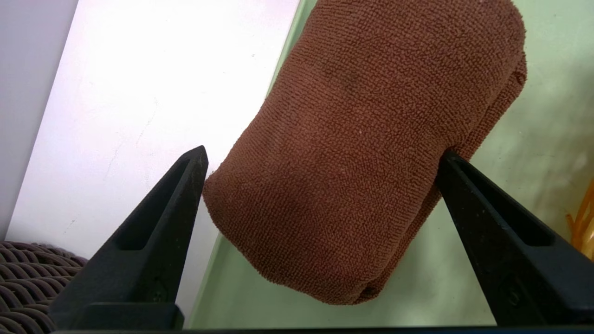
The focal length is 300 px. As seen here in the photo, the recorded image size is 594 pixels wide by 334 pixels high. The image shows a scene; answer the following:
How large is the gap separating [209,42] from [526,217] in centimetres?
17.7

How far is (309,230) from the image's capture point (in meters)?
0.10

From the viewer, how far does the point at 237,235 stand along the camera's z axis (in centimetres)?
11.1

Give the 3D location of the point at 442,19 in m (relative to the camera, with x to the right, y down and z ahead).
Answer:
(0.045, -0.046, 0.091)

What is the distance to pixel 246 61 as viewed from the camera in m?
0.17

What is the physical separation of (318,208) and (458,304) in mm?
92

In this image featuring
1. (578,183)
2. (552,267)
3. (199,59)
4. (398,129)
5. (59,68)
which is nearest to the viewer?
(552,267)

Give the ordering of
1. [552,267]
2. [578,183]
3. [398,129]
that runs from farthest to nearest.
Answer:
[578,183] → [398,129] → [552,267]

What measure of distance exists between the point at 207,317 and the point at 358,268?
0.11m

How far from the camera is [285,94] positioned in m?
0.11

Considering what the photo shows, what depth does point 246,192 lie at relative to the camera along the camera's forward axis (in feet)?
0.36

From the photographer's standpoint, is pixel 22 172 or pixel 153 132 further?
pixel 22 172

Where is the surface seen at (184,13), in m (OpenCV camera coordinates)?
(-0.071, -0.098, 0.186)

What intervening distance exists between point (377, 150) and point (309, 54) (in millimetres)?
42

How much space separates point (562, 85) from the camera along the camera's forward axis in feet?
0.43

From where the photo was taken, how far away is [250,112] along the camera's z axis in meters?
0.17

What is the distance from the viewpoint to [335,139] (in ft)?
0.32

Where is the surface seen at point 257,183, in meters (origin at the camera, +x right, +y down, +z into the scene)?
(-0.014, 0.005, 0.106)

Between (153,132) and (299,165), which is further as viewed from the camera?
(153,132)

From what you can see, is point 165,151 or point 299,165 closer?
point 299,165

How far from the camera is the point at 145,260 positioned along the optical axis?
0.07 metres

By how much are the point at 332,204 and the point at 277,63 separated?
9.8 centimetres

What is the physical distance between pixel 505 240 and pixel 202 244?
147 mm
